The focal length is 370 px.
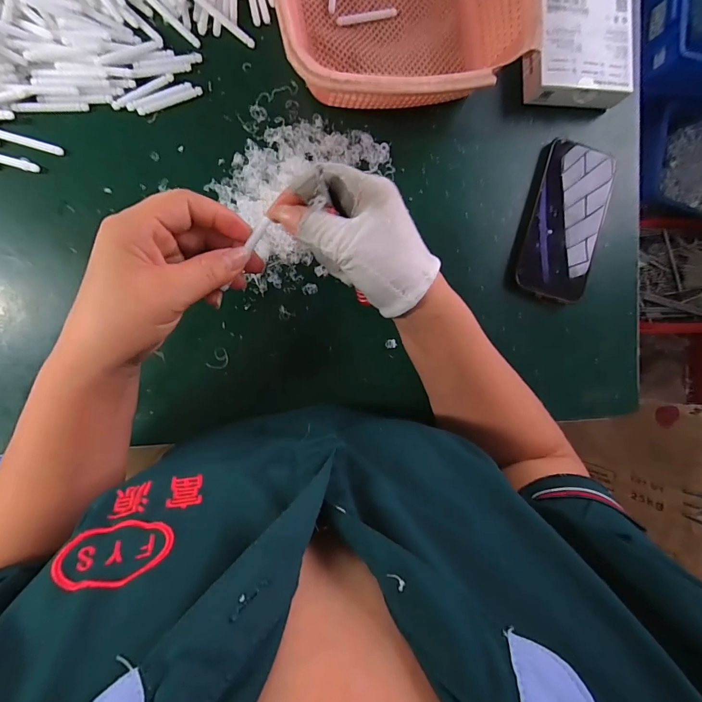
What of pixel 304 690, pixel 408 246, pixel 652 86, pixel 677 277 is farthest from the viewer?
pixel 677 277

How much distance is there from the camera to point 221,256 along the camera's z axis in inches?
9.62

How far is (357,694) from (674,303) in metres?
1.358

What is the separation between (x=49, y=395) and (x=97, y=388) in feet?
0.085

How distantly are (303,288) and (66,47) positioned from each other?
0.274 meters

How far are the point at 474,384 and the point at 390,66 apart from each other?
12.32 inches

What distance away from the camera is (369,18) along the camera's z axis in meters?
0.357

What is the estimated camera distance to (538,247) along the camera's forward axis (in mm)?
376

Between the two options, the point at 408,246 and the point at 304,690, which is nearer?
the point at 304,690

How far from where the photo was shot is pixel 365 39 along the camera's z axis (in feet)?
1.168

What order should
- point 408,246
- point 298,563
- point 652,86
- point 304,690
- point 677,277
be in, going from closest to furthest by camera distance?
point 304,690 < point 298,563 < point 408,246 < point 652,86 < point 677,277

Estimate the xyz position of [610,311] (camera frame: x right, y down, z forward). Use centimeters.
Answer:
(28.1, -4.2, 40.5)

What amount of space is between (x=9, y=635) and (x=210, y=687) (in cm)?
9.0

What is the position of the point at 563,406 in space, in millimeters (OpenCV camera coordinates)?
(229, 60, 403)

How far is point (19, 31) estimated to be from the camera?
0.307 m

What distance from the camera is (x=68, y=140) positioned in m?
0.327

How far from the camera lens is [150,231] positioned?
21.9cm

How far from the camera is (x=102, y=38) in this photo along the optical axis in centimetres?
31.5

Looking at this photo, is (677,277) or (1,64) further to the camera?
(677,277)

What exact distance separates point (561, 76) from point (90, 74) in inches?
16.62

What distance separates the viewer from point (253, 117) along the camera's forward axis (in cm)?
34.5

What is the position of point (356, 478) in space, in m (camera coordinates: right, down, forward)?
(0.003, 0.072, 0.213)

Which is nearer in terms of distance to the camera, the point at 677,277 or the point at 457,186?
the point at 457,186
